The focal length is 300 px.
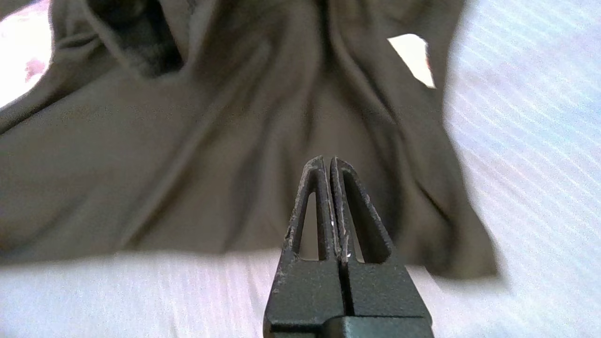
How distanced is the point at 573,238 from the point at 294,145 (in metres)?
0.17

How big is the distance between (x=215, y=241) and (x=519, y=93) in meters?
0.19

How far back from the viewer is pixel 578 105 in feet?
0.54

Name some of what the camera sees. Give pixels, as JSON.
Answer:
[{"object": "small white neck tag", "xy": [412, 58]}]

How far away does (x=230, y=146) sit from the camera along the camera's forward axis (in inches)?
6.68

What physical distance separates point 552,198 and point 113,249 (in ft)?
0.87

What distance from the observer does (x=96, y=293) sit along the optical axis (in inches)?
7.66

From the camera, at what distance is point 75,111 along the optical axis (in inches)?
6.86

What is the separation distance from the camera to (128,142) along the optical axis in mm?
170

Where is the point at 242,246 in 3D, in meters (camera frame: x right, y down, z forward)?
(-0.035, 0.046, 0.175)

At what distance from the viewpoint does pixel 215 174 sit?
0.561ft

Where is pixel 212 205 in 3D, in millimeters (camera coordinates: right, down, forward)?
(-52, 21, 173)

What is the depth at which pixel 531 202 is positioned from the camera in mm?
175

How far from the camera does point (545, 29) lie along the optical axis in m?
0.16

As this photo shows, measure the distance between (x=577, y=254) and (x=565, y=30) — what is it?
0.420 ft
